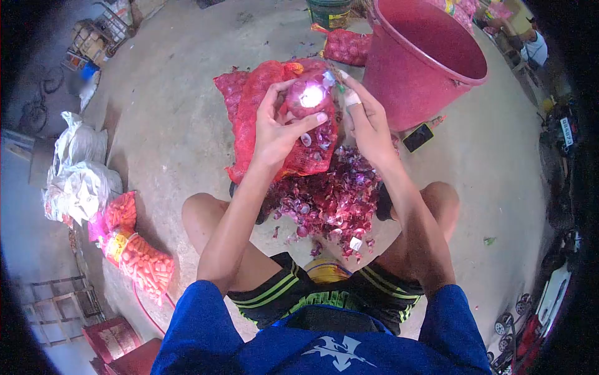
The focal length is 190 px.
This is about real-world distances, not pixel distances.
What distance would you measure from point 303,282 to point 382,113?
43.3 cm

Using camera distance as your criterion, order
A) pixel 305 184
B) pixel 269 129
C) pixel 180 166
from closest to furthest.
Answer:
pixel 269 129, pixel 305 184, pixel 180 166

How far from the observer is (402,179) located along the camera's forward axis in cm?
26.2

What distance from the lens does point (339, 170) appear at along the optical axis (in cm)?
79.6

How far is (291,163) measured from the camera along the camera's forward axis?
0.746 meters

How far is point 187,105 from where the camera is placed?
38.16 inches

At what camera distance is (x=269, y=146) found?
28.4 centimetres

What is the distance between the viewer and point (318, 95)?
0.256 metres

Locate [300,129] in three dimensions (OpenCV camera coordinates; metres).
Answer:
(0.012, -0.088, 0.280)

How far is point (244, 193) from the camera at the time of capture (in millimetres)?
295

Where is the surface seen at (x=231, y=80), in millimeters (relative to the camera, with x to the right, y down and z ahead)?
(-277, -490, 748)

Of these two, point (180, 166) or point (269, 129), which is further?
point (180, 166)

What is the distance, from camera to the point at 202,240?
35.3 centimetres

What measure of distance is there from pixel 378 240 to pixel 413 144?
474 millimetres

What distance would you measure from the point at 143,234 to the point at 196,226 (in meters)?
1.007

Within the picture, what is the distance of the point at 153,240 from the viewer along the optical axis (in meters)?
0.940

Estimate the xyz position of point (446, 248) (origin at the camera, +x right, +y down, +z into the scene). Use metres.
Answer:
(0.271, 0.105, 0.246)

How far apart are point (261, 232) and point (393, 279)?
627 millimetres

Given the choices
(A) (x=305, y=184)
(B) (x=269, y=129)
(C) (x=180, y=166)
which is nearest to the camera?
(B) (x=269, y=129)

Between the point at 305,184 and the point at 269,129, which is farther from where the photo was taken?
the point at 305,184

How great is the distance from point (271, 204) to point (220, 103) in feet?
2.041

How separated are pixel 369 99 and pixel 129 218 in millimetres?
1285

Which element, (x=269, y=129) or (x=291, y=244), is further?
(x=291, y=244)
